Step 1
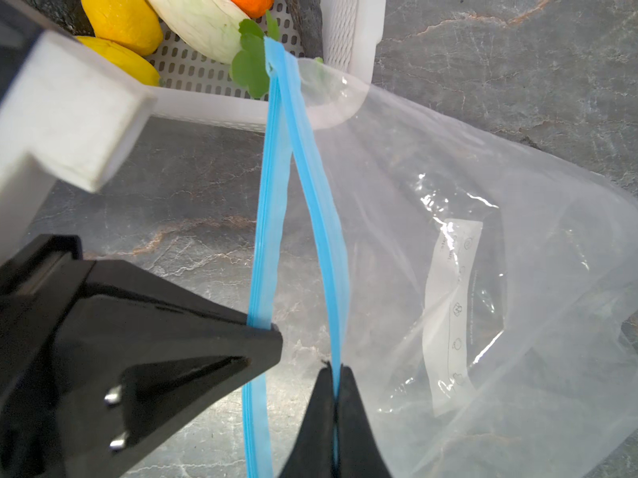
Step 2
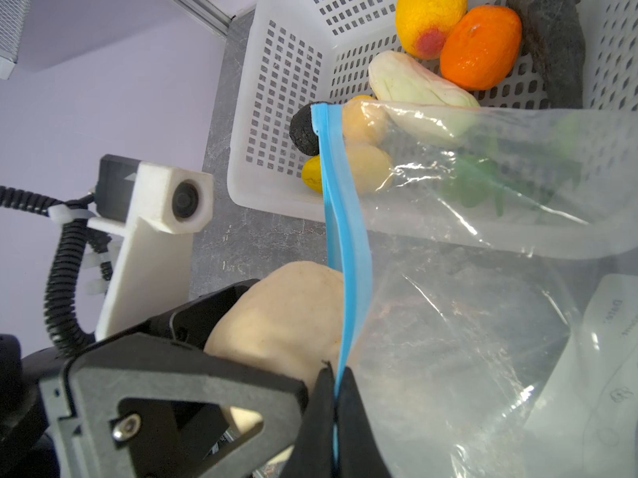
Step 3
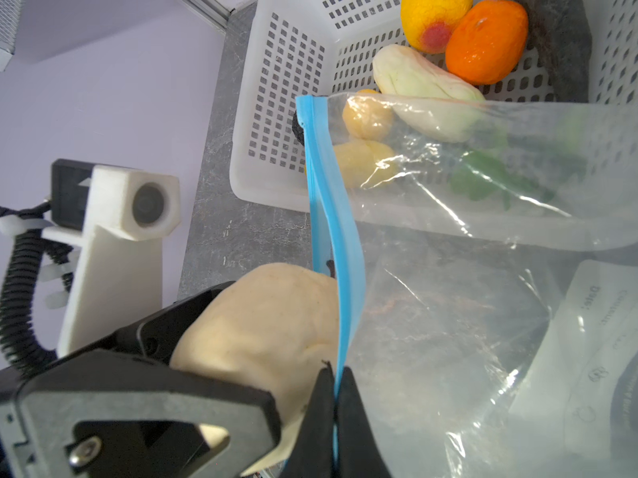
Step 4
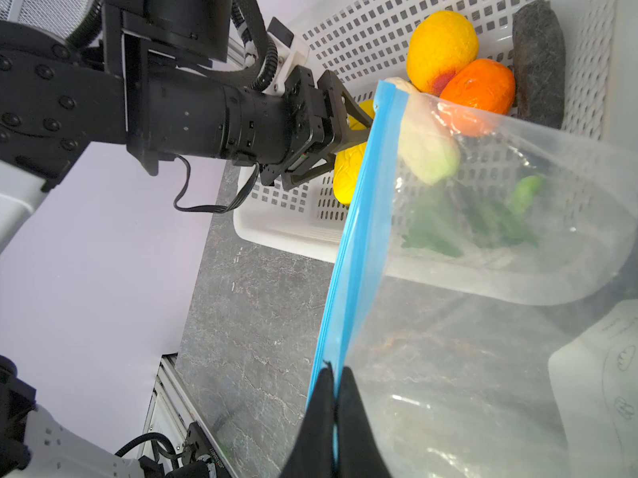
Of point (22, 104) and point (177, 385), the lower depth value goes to point (22, 104).
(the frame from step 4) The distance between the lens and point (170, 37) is 16 centimeters.
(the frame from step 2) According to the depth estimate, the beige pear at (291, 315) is 11 centimeters from the camera.
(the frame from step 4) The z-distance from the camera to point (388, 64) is 33 centimeters.
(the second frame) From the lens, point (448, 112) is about 21 centimeters away.
